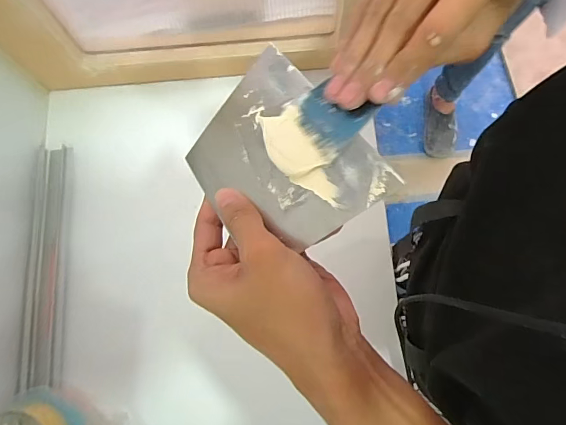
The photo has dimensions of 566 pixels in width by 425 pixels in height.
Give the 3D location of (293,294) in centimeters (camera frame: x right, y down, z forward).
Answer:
(0.5, 4.1, 20.4)

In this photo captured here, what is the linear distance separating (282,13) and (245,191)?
0.445 meters

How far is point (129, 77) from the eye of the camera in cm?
63.1

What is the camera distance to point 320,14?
0.597 meters

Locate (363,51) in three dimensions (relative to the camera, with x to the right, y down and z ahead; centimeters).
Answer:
(4.3, -8.7, 21.8)

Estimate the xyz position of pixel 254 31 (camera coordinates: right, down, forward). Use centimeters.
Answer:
(-4.2, -26.5, 59.4)

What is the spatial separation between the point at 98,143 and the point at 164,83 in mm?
138

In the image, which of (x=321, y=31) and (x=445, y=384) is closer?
(x=445, y=384)

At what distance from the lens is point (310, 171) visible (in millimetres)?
230

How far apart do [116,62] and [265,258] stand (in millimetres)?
520

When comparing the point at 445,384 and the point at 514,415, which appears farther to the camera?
the point at 445,384

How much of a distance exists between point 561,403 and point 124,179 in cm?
59.1

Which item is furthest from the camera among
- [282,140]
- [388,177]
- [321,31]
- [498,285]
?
[321,31]

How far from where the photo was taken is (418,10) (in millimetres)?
197

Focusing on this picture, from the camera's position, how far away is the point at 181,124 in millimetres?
644

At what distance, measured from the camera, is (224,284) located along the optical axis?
0.221 meters

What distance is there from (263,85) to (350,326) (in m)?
0.162

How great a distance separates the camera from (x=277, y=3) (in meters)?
0.600

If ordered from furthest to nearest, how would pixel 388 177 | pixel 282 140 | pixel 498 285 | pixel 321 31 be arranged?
pixel 321 31, pixel 498 285, pixel 282 140, pixel 388 177

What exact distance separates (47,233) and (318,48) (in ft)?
1.561

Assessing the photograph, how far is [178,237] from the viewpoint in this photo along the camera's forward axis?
63.1cm

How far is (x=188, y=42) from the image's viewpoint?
0.598m
